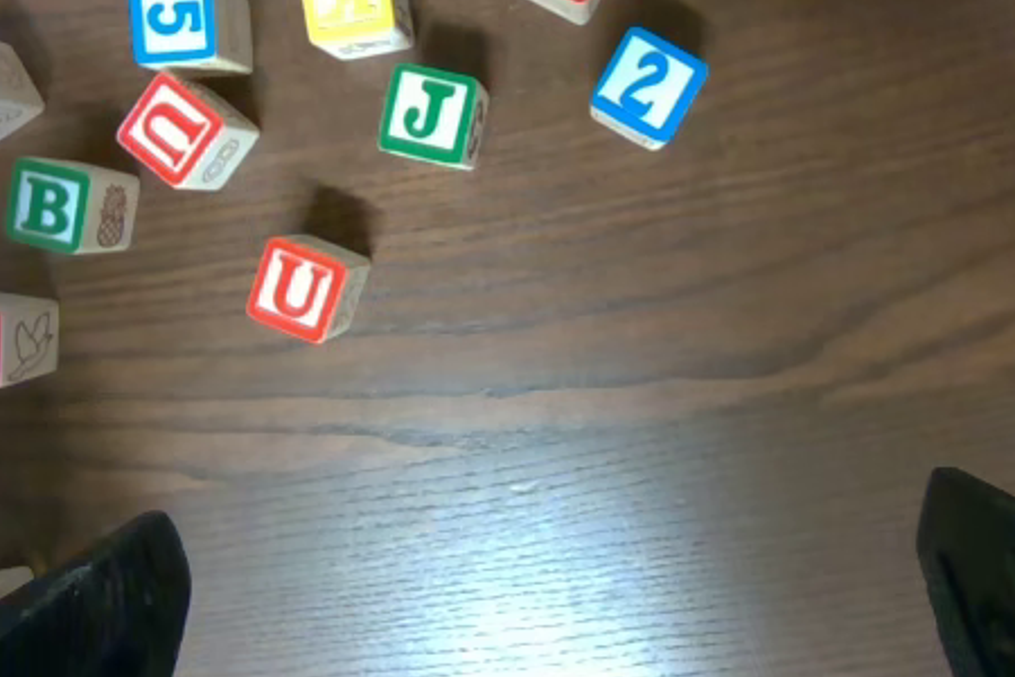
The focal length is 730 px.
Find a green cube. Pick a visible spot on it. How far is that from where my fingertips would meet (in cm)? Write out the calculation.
Where the fingertips would meet: pixel (525, 554), depth ~ 9.5 cm
Green cube: pixel (436, 107), depth ~ 24.7 cm
Ahead = object depth - fingertip depth = 24.7 - 9.5 = 15.2 cm
Right of the fingertips ~ -3.0 cm
Down from the fingertips ~ -9.5 cm
Straight-line distance = sqrt(ahead**2 + right**2 + down**2) = sqrt(15.2**2 + (-3.0)**2 + (-9.5)**2) = 18.2 cm
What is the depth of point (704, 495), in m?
0.28
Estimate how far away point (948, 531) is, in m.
0.09
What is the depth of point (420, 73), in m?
0.25
